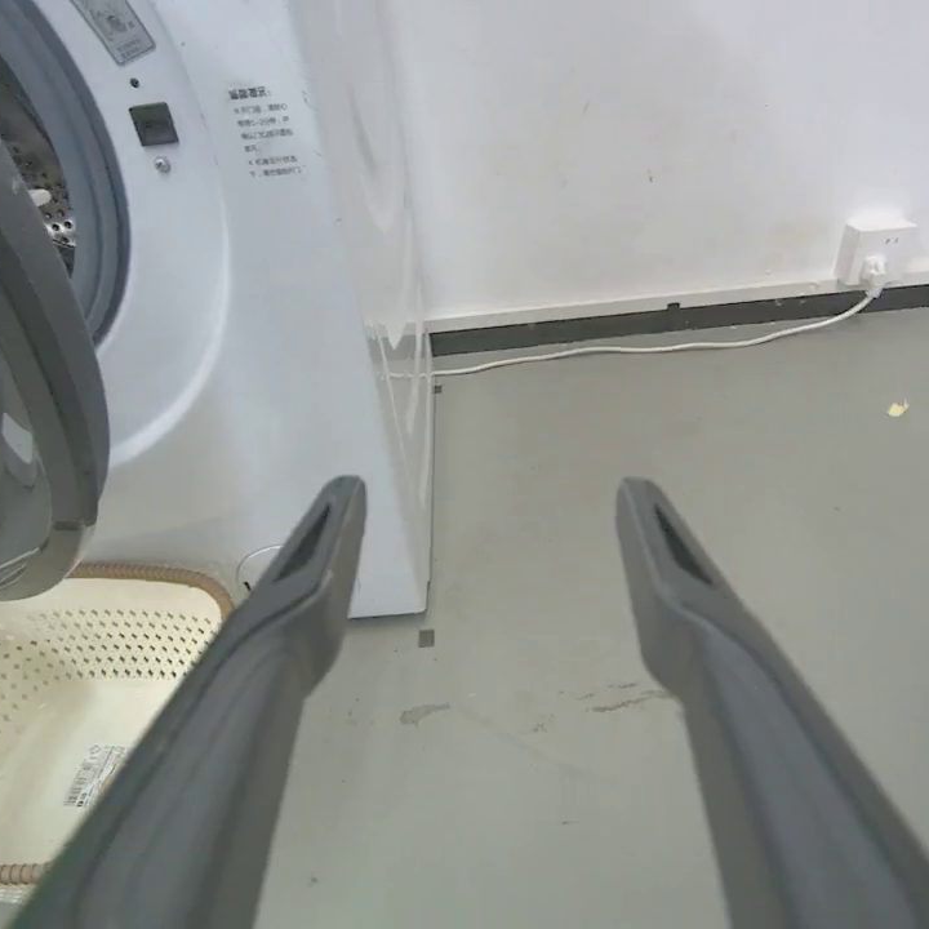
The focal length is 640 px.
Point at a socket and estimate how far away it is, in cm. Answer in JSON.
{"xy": [880, 234], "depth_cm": 93.0}
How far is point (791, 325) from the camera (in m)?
1.030
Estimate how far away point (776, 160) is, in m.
0.890
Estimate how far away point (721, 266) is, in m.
0.985
